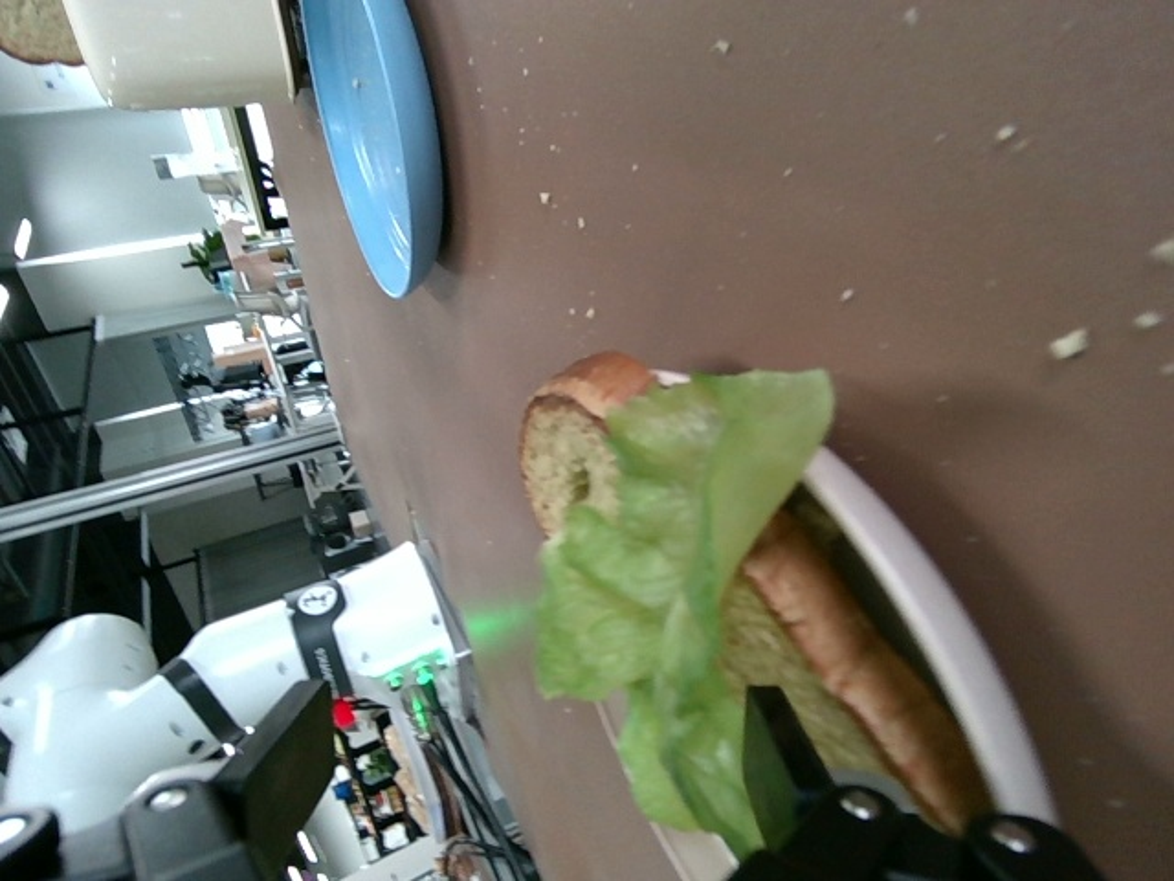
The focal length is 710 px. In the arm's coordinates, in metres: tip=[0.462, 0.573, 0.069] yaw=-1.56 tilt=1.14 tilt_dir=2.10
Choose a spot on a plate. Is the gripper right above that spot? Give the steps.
Plate: pixel (369, 160)
Where the gripper would land: (655, 651)
Offset right in the picture ~ -0.389 m
Offset up in the picture ~ 0.043 m
Picture right, in the arm's axes = (cos(yaw), sin(yaw)) = (cos(-1.56), sin(-1.56)) = (0.011, -1.000)
Picture up, in the arm's axes = (-sin(yaw), cos(yaw)) = (1.000, 0.011)
Move = offset right * picture right + offset up * picture up = -0.389 * (0.011, -1.000) + 0.043 * (1.000, 0.011) = (0.039, 0.389) m
Goal = tip + move = (0.462, 0.573) + (0.039, 0.389) = (0.501, 0.962) m
Distance to move = sqrt(0.039**2 + 0.389**2) = 0.391 m
Lined up (within 0.02 m)? 0.391 >= 0.02, so no
